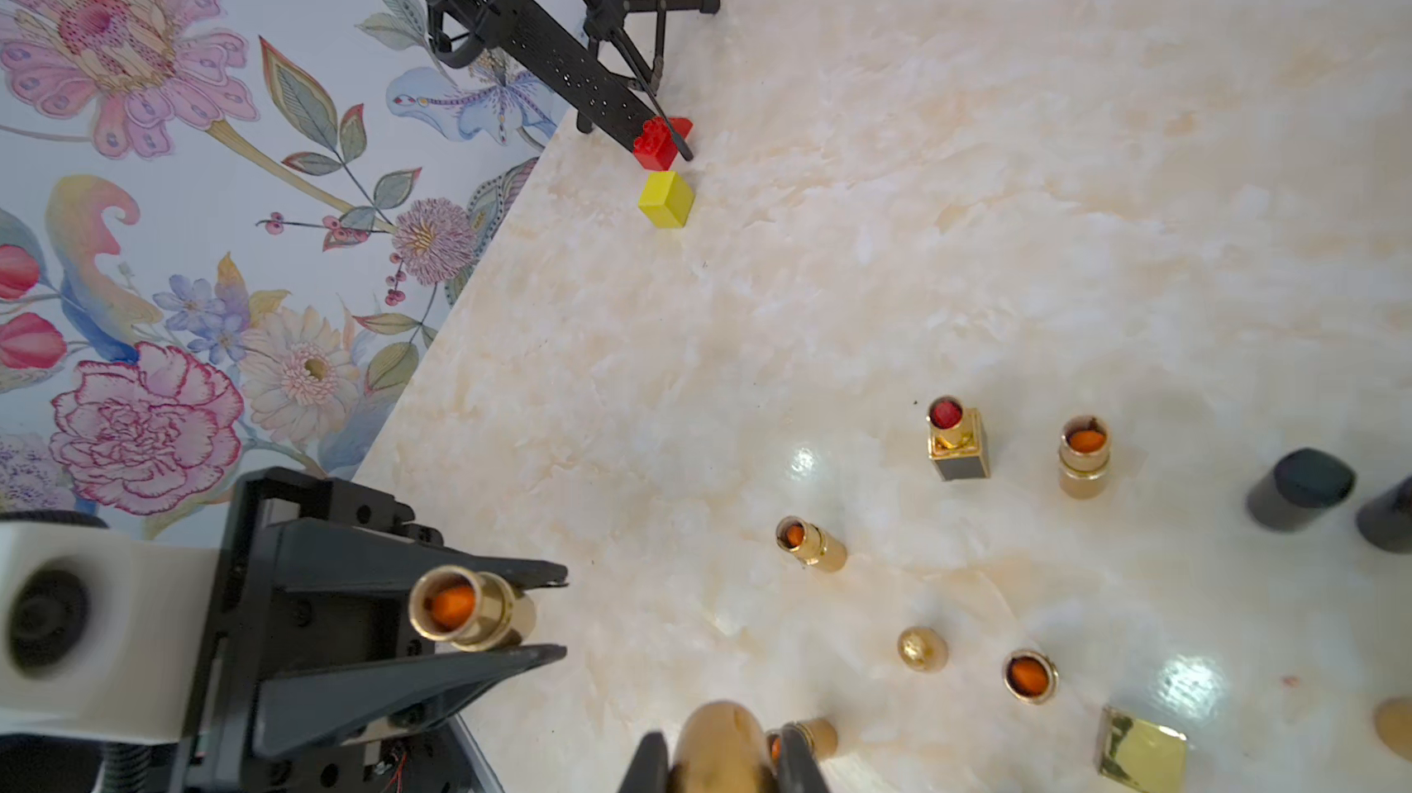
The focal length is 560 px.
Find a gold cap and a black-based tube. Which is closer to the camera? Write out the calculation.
Gold cap: pixel (923, 651), depth ≈ 24.0 cm
Black-based tube: pixel (1309, 482), depth ≈ 18.9 cm
Depths: 18.9 < 24.0
Answer: black-based tube
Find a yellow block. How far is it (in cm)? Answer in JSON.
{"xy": [670, 197], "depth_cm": 43.8}
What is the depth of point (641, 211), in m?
0.491
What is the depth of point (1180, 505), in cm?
23.8
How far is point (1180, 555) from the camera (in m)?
0.233
